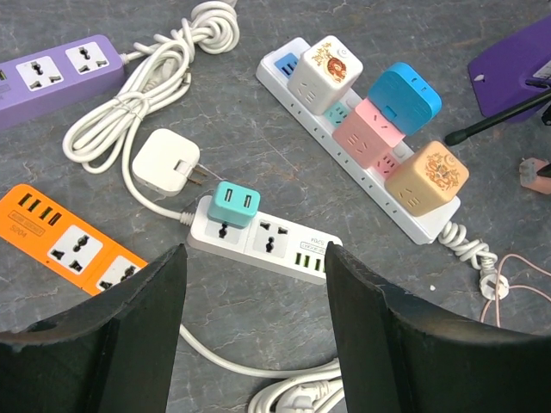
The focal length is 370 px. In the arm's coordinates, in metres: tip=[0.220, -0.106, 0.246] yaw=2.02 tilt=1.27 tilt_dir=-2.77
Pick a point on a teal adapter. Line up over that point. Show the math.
Teal adapter: at (233, 204)
Where the gripper would land: (196, 314)
Gap right in the picture: about 0.020 m
Gap up in the picture: about 0.088 m
Picture right, in the arm's axes = (cos(yaw), sin(yaw)) = (cos(2.02), sin(2.02)) = (-0.434, 0.901)
Picture up, in the arm's axes = (-sin(yaw), cos(yaw)) = (-0.901, -0.434)
Move = gap right * picture right + gap up * picture up = 0.020 * (-0.434, 0.901) + 0.088 * (-0.901, -0.434) = (-0.088, -0.020) m
Goal = tip + move = (0.220, -0.106) + (-0.088, -0.020) = (0.132, -0.126) m
Length of the move = sqrt((-0.088)^2 + (-0.020)^2) = 0.090 m
Already lined up (within 0.02 m)? 0.090 >= 0.02, so no
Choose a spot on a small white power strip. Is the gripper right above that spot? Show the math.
Small white power strip: at (265, 242)
Where the gripper would land: (196, 314)
Gap right in the picture: about 0.061 m
Gap up in the picture: about 0.069 m
Picture right, in the arm's axes = (cos(yaw), sin(yaw)) = (cos(2.02), sin(2.02)) = (-0.434, 0.901)
Picture up, in the arm's axes = (-sin(yaw), cos(yaw)) = (-0.901, -0.434)
Move = gap right * picture right + gap up * picture up = 0.061 * (-0.434, 0.901) + 0.069 * (-0.901, -0.434) = (-0.089, 0.025) m
Goal = tip + move = (0.220, -0.106) + (-0.089, 0.025) = (0.131, -0.081) m
Length of the move = sqrt((-0.089)^2 + 0.025^2) = 0.092 m
Lined up (within 0.02 m)? 0.092 >= 0.02, so no
